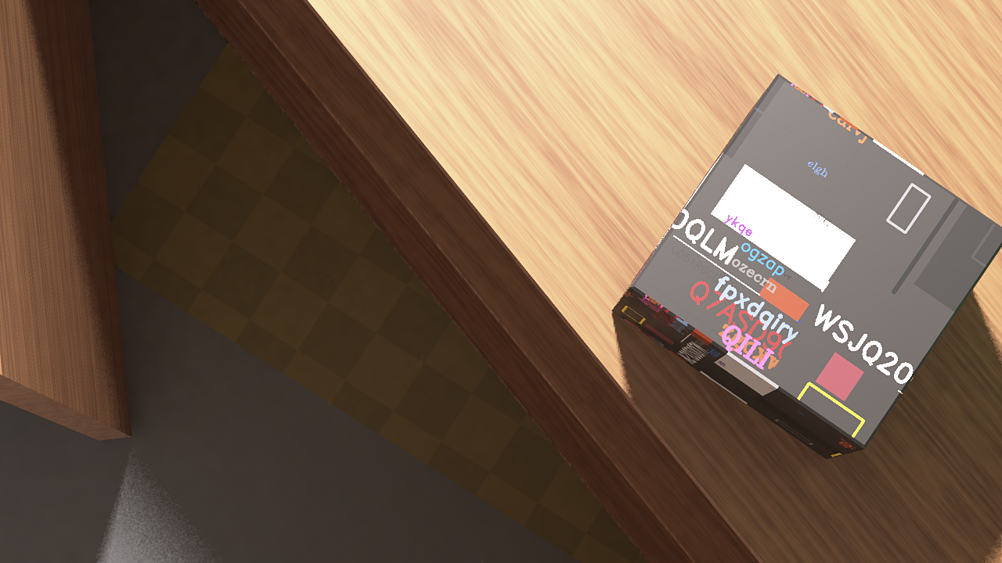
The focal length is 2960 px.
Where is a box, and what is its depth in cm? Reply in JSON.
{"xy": [811, 272], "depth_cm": 78.7}
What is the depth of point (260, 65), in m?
1.263
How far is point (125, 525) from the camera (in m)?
1.253
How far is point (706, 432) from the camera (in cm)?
85.7
